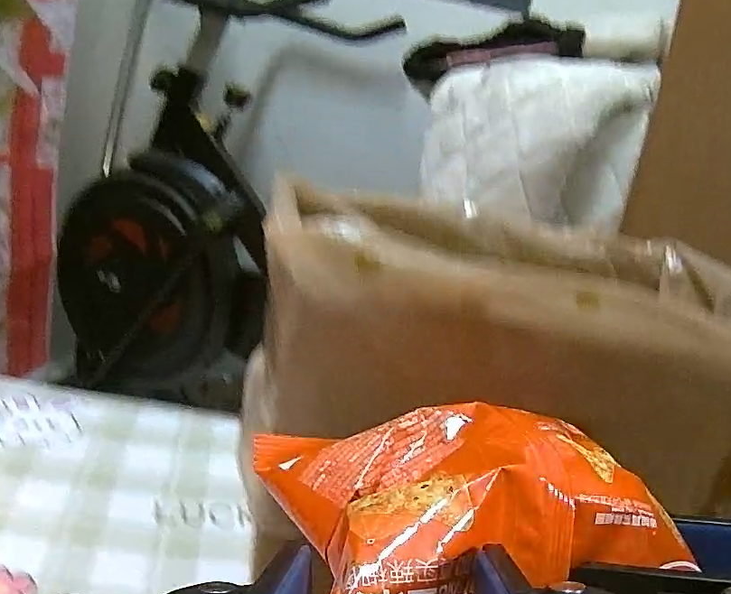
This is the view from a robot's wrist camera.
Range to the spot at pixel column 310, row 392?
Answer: 266 millimetres
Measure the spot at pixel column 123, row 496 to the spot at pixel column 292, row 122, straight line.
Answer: 1162 millimetres
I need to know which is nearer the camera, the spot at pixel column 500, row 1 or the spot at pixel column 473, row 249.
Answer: The spot at pixel column 473, row 249
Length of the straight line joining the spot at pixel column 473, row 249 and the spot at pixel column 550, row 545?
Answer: 315 millimetres
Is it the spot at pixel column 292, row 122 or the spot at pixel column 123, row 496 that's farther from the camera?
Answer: The spot at pixel column 292, row 122
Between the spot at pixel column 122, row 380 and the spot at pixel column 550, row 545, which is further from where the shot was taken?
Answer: The spot at pixel column 122, row 380
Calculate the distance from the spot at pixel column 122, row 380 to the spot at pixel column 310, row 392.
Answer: 1289 millimetres
